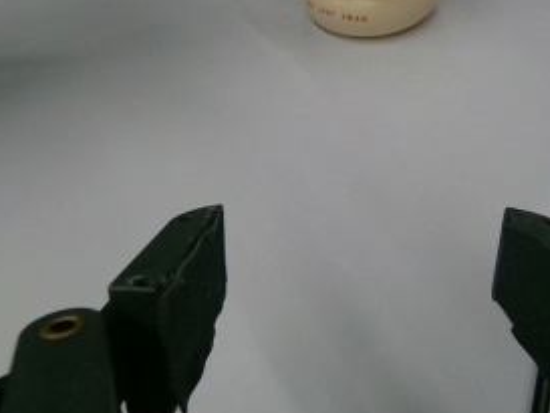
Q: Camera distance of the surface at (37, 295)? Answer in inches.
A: I'd say 8.9 inches.
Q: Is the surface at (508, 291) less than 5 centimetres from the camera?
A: no
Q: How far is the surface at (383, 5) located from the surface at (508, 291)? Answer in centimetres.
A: About 24.9 centimetres.
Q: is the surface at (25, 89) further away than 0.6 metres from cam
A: no
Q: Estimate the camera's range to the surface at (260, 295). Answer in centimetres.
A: Around 20.0 centimetres.
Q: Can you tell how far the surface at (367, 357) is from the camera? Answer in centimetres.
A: I'd say 17.3 centimetres.
